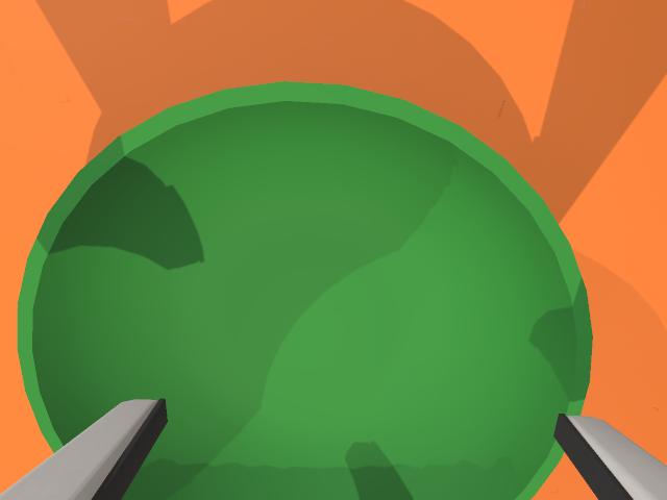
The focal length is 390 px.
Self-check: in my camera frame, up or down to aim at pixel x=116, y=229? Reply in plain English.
It has to go up to point at pixel x=116, y=229.
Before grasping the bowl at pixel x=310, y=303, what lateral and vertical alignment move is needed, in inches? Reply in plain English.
Shift it 0.5 inches to the left and 0.3 inches up.
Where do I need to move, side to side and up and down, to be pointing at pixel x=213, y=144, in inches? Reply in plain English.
Just 1.2 inches to the left and 2.0 inches up.
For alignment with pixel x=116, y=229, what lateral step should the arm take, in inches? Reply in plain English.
Close to 2.0 inches to the left.
